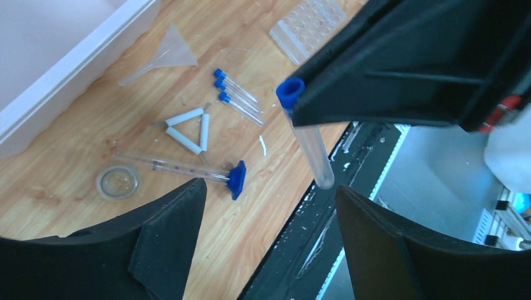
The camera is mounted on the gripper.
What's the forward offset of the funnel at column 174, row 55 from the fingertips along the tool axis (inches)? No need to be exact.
10 in from the fingertips.
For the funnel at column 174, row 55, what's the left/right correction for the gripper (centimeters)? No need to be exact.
It comes to 14 cm left.
